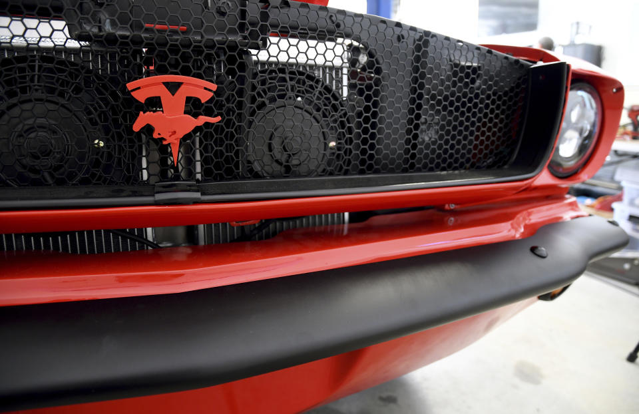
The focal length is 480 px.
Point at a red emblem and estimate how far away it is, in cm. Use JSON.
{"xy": [171, 106], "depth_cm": 59.4}
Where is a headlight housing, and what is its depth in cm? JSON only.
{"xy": [577, 130], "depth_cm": 93.1}
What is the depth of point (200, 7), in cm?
61.1
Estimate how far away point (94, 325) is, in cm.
55.9
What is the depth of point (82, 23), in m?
0.58
